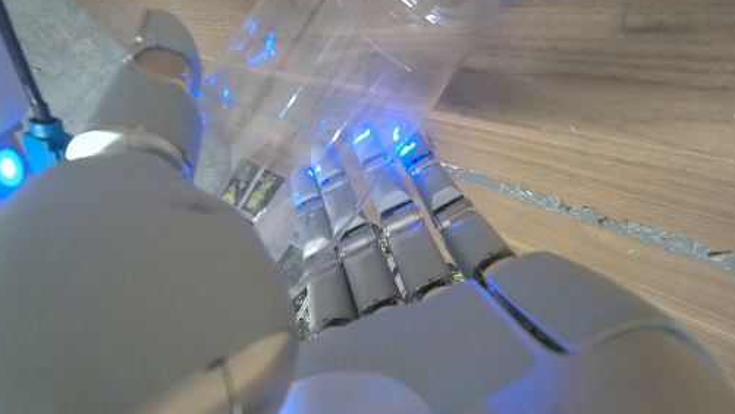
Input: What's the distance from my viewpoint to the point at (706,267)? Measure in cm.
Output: It's 19.8 cm away.
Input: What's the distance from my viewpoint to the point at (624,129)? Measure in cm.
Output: It's 16.3 cm away.
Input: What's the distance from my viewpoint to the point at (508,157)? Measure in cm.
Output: It's 23.4 cm away.
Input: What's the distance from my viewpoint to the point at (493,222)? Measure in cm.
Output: It's 32.3 cm away.
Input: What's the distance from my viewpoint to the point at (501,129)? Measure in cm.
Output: It's 21.7 cm away.
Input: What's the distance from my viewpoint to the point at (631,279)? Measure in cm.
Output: It's 25.4 cm away.
